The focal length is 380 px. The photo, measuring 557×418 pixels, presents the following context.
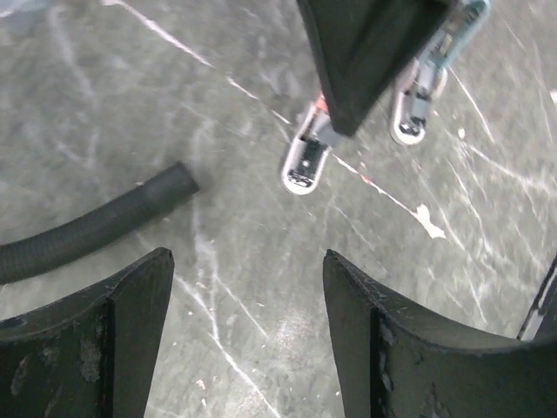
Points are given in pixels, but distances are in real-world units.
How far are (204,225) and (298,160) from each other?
0.085 metres

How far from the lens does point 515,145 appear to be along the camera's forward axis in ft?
1.105

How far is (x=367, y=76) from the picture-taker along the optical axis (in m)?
0.184

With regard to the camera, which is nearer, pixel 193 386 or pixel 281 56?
pixel 193 386

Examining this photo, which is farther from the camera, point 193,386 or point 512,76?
point 512,76

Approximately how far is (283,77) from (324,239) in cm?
12.8

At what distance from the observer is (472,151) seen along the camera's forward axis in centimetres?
32.5

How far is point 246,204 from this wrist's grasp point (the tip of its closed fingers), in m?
0.128

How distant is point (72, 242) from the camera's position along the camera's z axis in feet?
0.735

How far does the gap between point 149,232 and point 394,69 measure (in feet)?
0.600

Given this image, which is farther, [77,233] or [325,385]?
[325,385]

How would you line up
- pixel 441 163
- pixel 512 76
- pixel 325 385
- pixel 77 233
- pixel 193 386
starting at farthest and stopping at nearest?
pixel 512 76 → pixel 441 163 → pixel 325 385 → pixel 193 386 → pixel 77 233

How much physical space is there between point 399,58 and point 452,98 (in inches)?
6.84

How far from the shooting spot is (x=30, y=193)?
0.785ft

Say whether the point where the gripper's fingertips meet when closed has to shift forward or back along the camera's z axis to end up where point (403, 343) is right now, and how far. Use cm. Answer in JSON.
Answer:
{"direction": "back", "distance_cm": 8.2}

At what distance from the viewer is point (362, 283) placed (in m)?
0.108

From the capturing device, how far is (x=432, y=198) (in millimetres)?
313

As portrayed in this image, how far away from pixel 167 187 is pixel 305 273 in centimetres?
11.8

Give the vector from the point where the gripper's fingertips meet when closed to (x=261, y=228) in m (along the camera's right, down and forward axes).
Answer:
(0.000, -0.004, 0.127)

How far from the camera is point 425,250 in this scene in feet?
1.009

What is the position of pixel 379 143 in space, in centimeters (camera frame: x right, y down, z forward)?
(8.0, -5.3, 30.4)

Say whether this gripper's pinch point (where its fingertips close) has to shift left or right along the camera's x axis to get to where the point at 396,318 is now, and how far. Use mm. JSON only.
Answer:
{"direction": "right", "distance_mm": 38}

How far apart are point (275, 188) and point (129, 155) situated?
0.349 ft

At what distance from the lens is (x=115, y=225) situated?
23.0cm

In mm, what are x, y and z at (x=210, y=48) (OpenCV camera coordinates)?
(-51, -119, 276)

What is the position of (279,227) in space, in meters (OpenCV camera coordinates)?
(0.001, 0.014, 0.279)

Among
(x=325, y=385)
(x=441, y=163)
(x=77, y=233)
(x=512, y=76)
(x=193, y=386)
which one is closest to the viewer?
(x=77, y=233)
